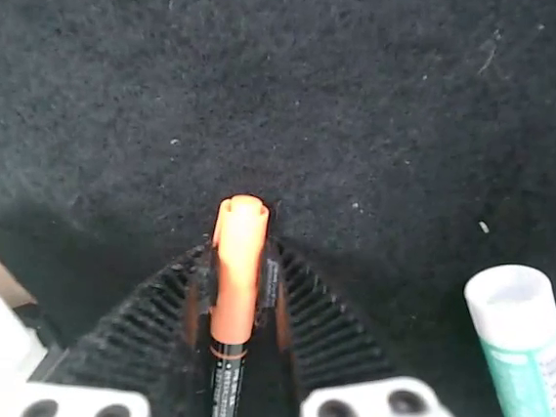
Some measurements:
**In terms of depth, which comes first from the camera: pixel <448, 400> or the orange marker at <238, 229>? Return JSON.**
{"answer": "orange marker at <238, 229>"}

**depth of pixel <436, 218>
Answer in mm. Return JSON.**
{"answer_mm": 118}

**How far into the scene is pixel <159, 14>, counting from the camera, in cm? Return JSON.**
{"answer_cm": 10.3}

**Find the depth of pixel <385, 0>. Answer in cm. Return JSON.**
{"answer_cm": 9.9}

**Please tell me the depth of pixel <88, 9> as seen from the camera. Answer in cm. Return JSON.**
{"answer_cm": 10.3}

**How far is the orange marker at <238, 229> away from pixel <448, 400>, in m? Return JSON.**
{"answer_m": 0.089}

